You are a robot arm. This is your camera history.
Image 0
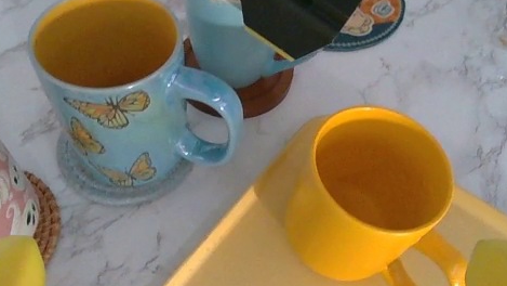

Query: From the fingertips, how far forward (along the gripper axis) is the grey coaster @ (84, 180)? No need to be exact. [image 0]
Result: 18 cm
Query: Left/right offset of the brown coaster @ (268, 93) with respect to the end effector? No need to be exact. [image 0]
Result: right by 1 cm
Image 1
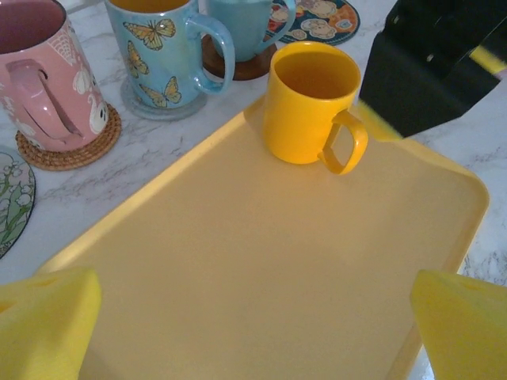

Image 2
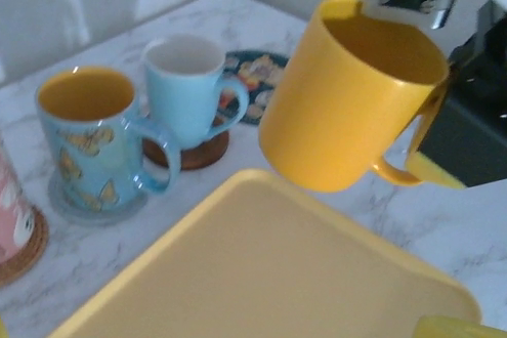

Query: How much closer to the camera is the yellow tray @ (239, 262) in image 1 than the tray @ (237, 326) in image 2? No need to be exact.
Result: 7 cm
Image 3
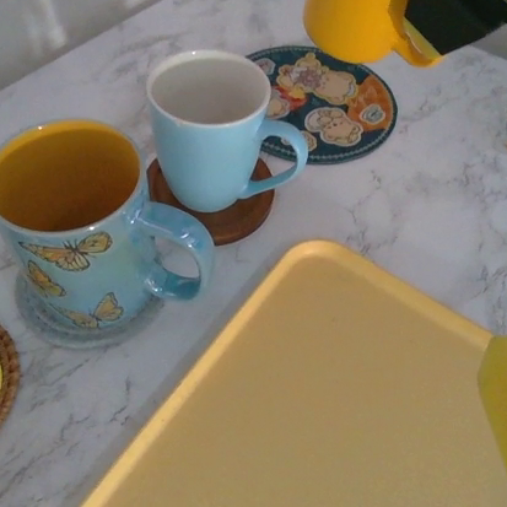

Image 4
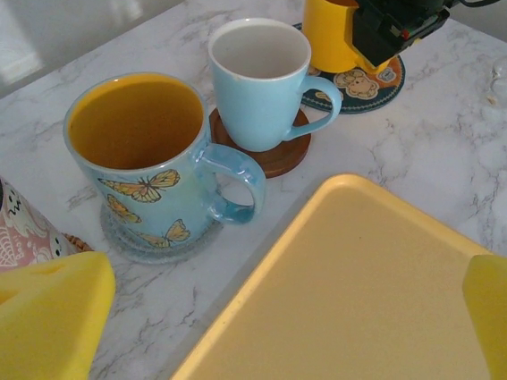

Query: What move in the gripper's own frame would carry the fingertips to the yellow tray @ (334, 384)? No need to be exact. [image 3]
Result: right by 6 cm, down by 18 cm, forward by 15 cm
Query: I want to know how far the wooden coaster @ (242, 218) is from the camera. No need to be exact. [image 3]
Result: 38 cm
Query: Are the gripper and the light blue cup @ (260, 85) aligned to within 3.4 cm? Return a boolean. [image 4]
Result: true
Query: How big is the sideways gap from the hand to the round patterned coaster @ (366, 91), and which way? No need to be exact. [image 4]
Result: right by 9 cm
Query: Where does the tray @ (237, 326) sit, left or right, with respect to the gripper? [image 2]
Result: right
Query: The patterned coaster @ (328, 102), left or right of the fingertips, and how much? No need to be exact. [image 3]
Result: right by 9 cm
